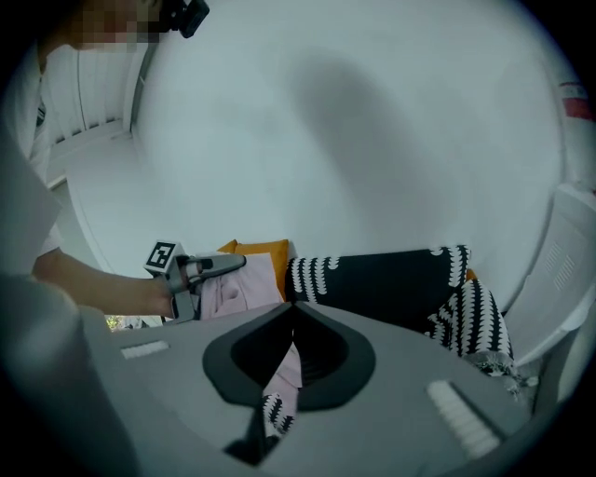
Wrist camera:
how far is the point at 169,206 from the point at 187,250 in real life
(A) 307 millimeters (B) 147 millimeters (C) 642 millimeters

(C) 642 millimeters

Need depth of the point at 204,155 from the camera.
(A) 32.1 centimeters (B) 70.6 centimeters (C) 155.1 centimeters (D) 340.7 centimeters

(B) 70.6 centimeters

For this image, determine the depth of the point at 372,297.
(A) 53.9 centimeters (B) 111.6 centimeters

(A) 53.9 centimeters

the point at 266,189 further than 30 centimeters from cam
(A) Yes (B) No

(A) Yes

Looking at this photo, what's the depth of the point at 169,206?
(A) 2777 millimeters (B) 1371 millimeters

(B) 1371 millimeters

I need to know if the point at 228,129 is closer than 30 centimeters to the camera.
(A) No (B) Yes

(A) No

